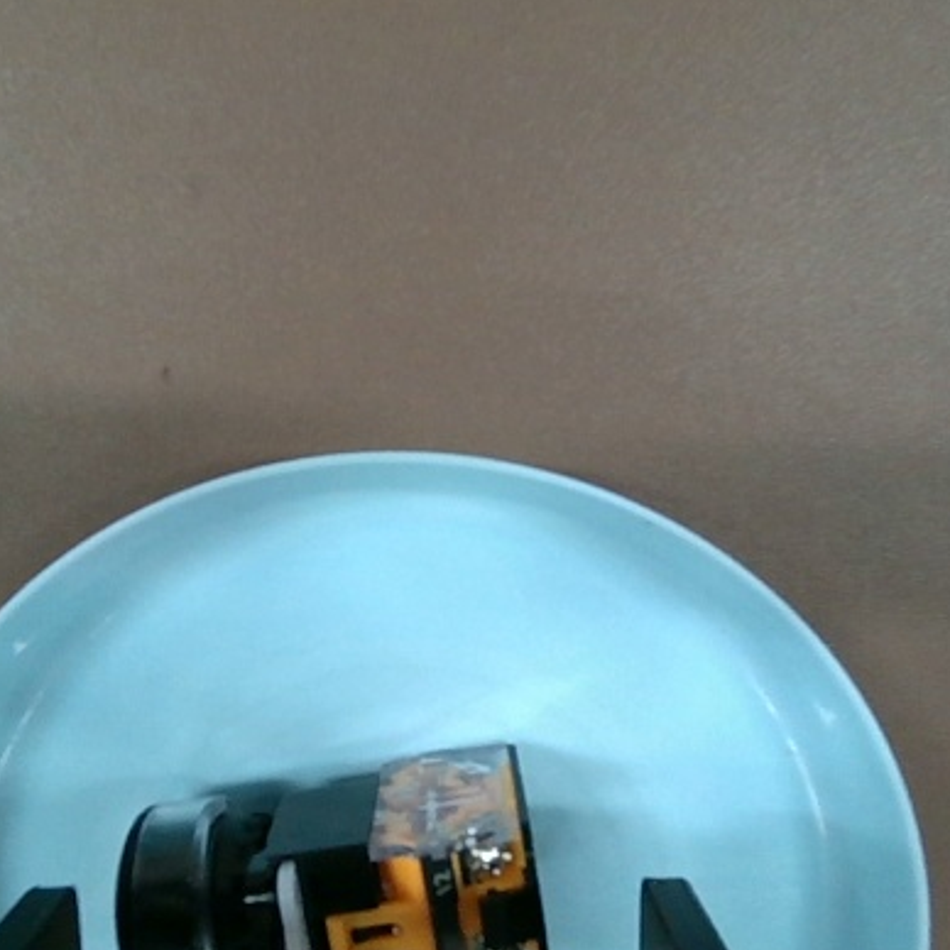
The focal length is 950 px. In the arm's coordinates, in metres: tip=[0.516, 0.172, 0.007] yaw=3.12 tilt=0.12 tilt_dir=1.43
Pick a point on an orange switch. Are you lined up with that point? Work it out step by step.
Orange switch: at (375, 919)
Going straight down, the gripper lands at: (366, 900)
Error right in the image ≈ 0.003 m
Error up in the image ≈ 0.008 m
Image right, in the arm's axes = (cos(yaw), sin(yaw)) = (cos(3.12), sin(3.12)) = (-1.000, 0.022)
Image up, in the arm's axes = (-sin(yaw), cos(yaw)) = (-0.022, -1.000)
Move = error right × image right + error up × image up = 0.003 × (-1.000, 0.022) + 0.008 × (-0.022, -1.000) = (-0.003, -0.008) m
Goal = tip + move = (0.516, 0.172) + (-0.003, -0.008) = (0.513, 0.164) m
Distance to move = √((-0.003)² + (-0.008)²) = 0.009 m
Lined up (within 0.02 m)? 0.009 < 0.02, so yes
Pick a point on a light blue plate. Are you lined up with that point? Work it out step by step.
Light blue plate: at (370, 579)
Going straight down, the gripper lands at: (366, 900)
Error right in the image ≈ 0.001 m
Error up in the image ≈ 0.053 m
Image right, in the arm's axes = (cos(yaw), sin(yaw)) = (cos(3.12), sin(3.12)) = (-1.000, 0.022)
Image up, in the arm's axes = (-sin(yaw), cos(yaw)) = (-0.022, -1.000)
Move = error right × image right + error up × image up = 0.001 × (-1.000, 0.022) + 0.053 × (-0.022, -1.000) = (-0.002, -0.053) m
Goal = tip + move = (0.516, 0.172) + (-0.002, -0.053) = (0.514, 0.119) m
Distance to move = √((-0.002)² + (-0.053)²) = 0.053 m
Lined up (within 0.02 m)? 0.053 ≥ 0.02, so no
